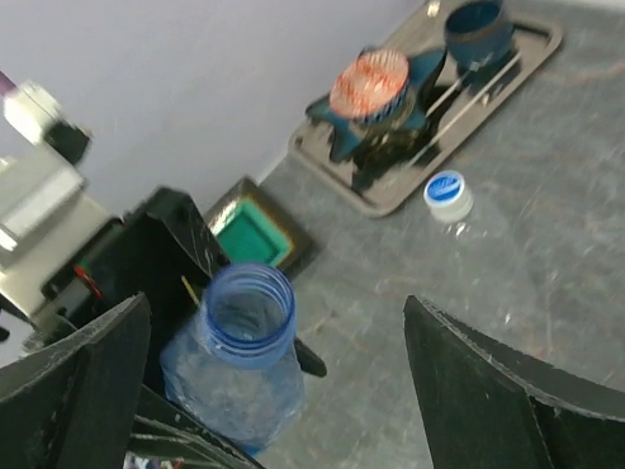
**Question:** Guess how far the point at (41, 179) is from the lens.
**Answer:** ~17.7 cm

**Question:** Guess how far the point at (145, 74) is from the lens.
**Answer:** ~68.4 cm

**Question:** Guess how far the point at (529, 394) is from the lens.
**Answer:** ~8.0 cm

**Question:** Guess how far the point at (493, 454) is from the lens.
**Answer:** ~9.0 cm

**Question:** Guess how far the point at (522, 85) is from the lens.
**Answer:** ~64.5 cm

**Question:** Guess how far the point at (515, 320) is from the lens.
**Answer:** ~50.2 cm

